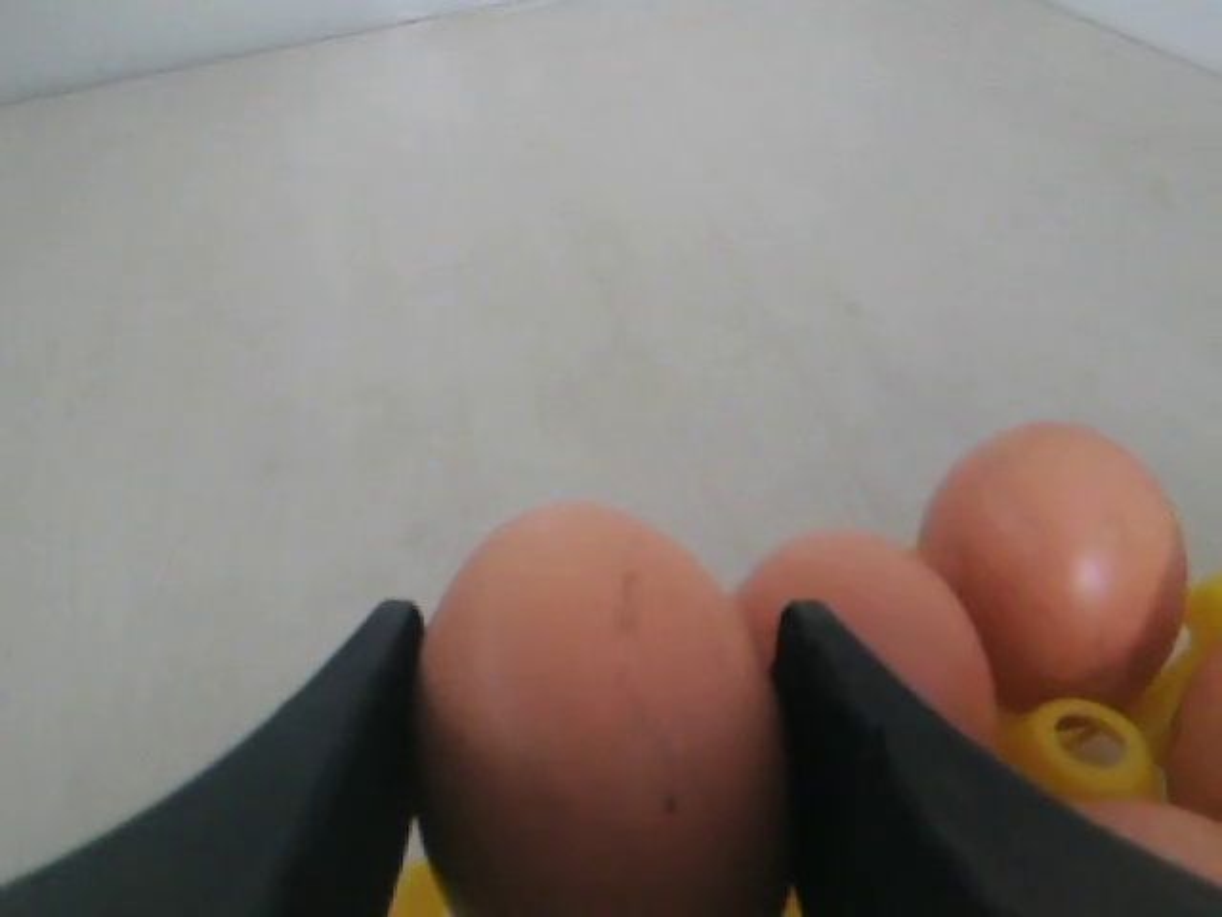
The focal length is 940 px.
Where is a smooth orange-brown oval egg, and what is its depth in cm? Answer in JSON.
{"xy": [600, 753], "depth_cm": 9.0}
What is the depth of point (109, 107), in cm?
59.3
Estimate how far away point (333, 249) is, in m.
0.405
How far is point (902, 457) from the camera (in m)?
0.262
